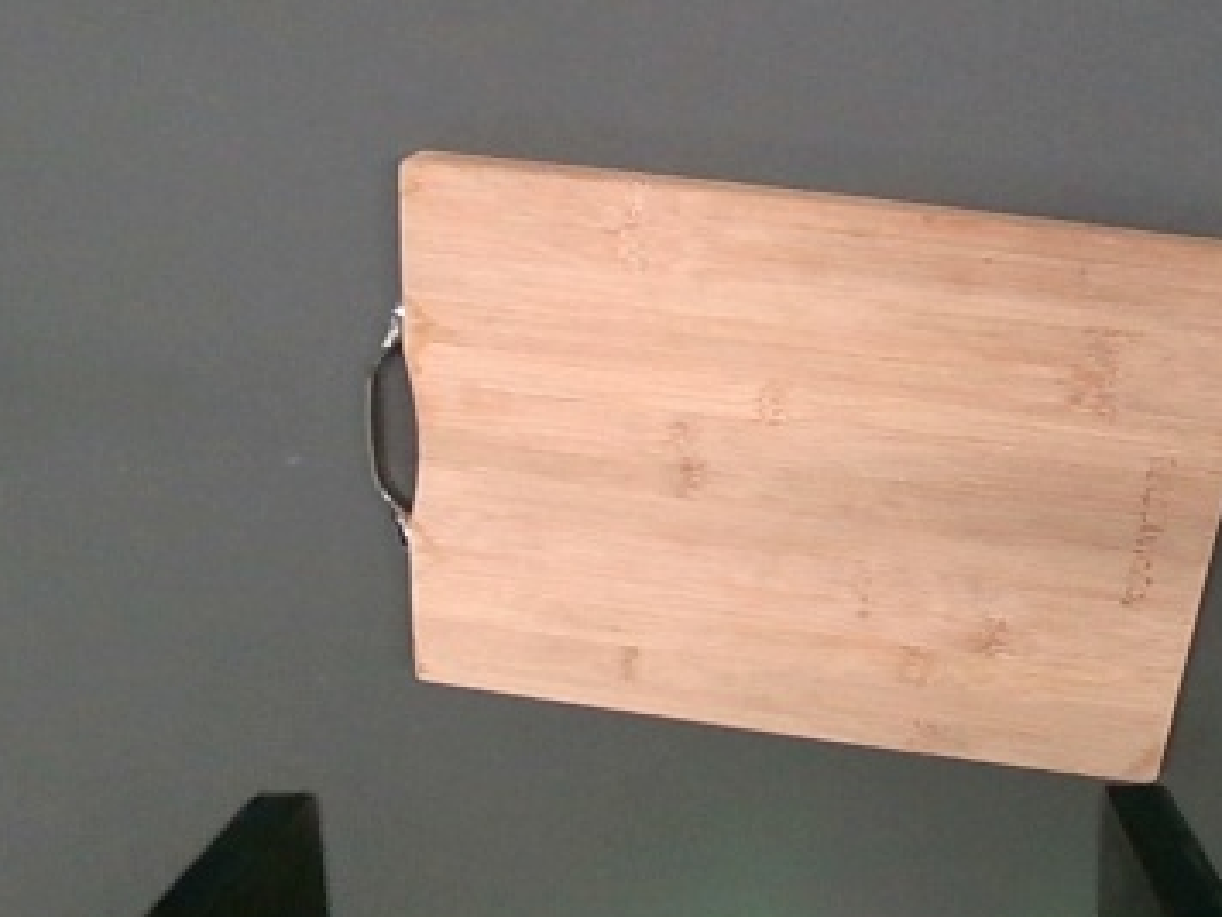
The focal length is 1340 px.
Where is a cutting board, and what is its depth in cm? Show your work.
Location: (822, 465)
Opposite edges: (417, 417), (1221, 517)
Size in the image = sqrt((1221 - 417)^2 + (517 - 417)^2) = 810 px
Physical size ≈ 32.6 cm
Depth = focal length * physical size / size in the image = 1340 * 32.6 / 810 = 53.9 cm
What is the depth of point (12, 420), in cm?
57.8
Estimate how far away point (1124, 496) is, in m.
0.524
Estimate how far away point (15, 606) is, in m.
0.615
